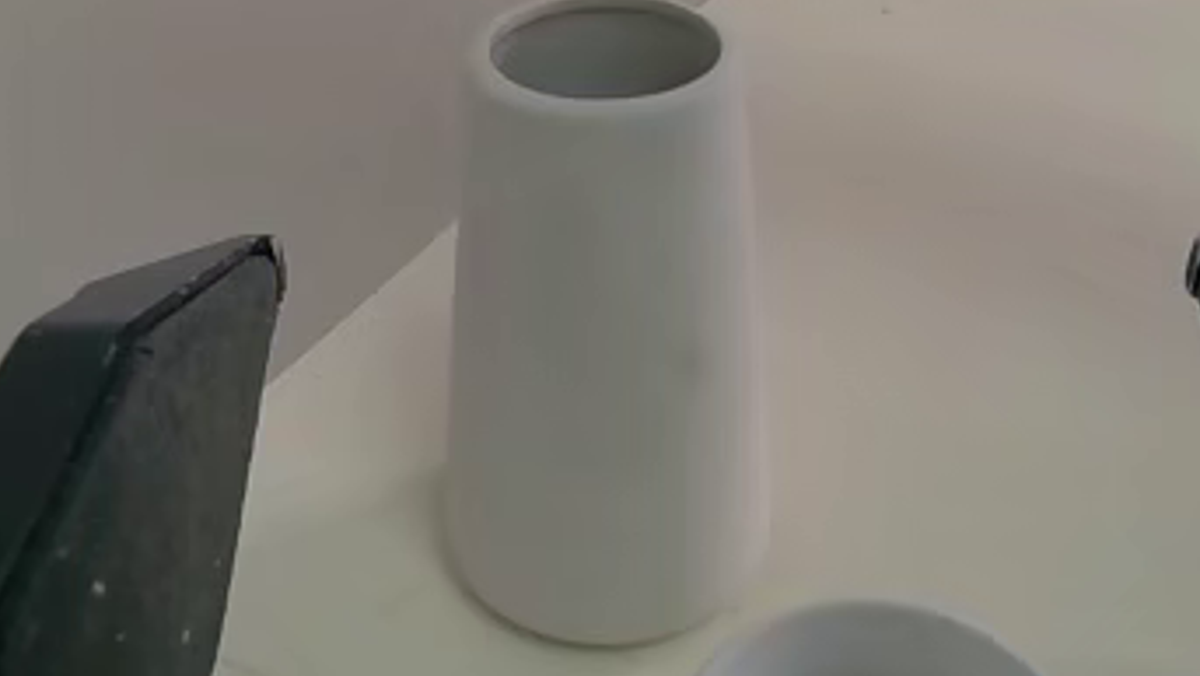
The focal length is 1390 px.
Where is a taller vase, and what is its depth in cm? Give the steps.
Location: (606, 464)
Endpoints: (456, 318), (753, 318)
Apparent size = 753 − 456 = 297 px
Actual size ≈ 6.3 cm
Depth = focal length × actual size / apparent size = 1390 × 6.3 / 297 = 29.5 cm
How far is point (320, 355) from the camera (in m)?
0.391
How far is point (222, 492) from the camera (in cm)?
8.8
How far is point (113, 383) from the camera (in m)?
0.072
